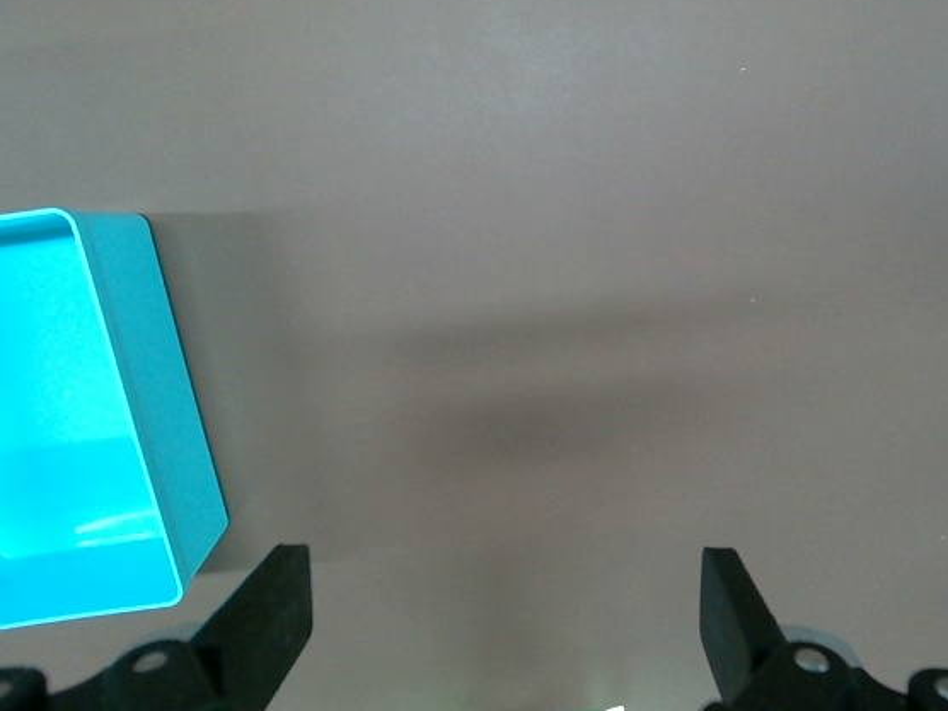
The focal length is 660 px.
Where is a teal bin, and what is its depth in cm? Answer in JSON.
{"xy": [111, 502], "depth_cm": 62.2}
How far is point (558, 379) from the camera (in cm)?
59.6
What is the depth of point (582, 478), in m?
0.618
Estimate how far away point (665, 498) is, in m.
0.623
